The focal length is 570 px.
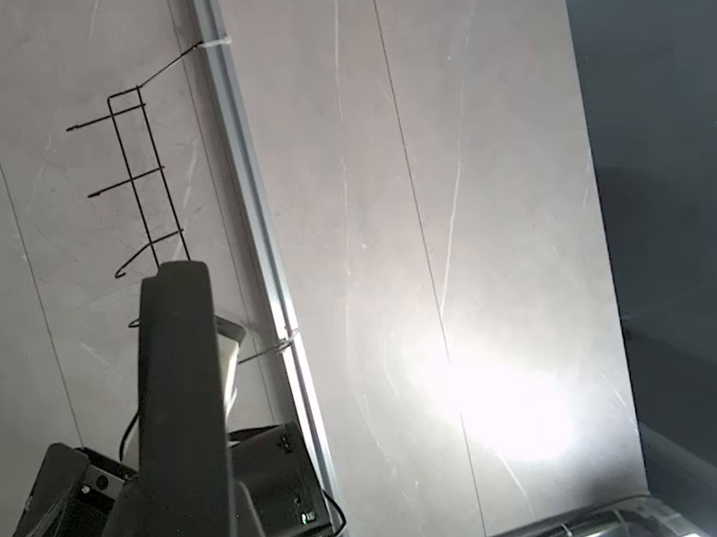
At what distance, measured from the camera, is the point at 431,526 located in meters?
0.924

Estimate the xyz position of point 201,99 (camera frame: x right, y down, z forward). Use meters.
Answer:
(-0.193, -0.196, 0.674)

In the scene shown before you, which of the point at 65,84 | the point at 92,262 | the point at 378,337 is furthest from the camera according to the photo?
the point at 378,337

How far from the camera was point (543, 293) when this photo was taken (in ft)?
2.988

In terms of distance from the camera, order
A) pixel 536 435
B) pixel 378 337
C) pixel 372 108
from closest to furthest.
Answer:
pixel 372 108 → pixel 378 337 → pixel 536 435

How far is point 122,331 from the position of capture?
702 millimetres

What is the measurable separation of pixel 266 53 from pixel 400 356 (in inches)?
16.66

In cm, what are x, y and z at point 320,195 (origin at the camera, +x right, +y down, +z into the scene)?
(-5.4, -9.0, 76.2)

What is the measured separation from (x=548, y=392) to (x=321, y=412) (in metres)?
0.326

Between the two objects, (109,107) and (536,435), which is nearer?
(109,107)

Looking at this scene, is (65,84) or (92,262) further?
(92,262)

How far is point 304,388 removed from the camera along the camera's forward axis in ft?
2.587

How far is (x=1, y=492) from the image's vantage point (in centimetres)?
68.6

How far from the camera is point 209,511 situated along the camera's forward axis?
2.63 inches

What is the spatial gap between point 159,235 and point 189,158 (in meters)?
0.100

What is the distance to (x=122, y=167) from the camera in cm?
65.8

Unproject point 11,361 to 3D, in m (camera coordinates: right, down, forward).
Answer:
(-0.439, 0.117, 0.657)

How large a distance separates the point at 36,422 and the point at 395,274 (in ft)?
1.680

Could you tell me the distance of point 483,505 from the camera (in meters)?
0.946

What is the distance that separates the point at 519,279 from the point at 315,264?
288 mm

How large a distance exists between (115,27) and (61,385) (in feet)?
1.428

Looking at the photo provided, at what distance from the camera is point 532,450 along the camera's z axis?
3.133 ft
